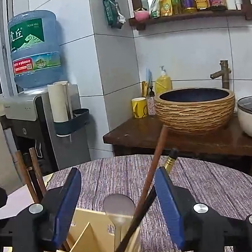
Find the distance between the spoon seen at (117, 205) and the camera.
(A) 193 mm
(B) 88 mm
A

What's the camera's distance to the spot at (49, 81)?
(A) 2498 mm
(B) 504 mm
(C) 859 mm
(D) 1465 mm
C

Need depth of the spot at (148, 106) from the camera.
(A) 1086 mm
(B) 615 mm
A

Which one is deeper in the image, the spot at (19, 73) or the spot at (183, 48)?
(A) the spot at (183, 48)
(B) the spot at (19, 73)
A

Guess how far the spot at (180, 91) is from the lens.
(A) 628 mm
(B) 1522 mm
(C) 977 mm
C

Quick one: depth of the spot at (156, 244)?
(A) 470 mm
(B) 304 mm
B

